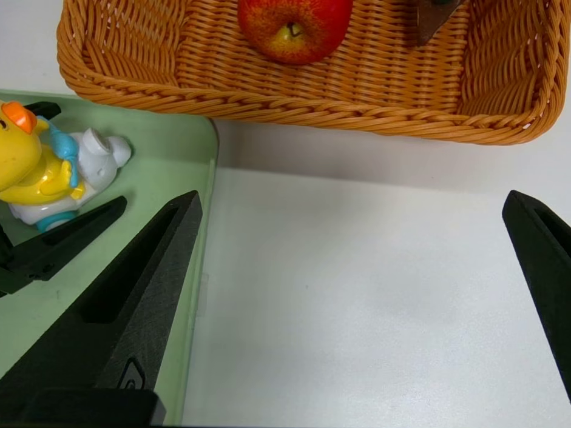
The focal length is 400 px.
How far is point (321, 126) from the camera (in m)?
0.22
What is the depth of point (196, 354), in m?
0.29
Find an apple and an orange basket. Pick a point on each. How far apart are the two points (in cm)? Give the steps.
Apple: at (293, 29), depth ≈ 26.1 cm
Orange basket: at (156, 55), depth ≈ 29.2 cm
Offset in the image plane ≈ 10.4 cm
Depth offset = 29.2 − 26.1 = 3.1 cm
Straight-line distance = √(offset in the image plane² + depth offset²) = √(10.4² + 3.1²) = 10.9 cm
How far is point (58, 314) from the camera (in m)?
0.29
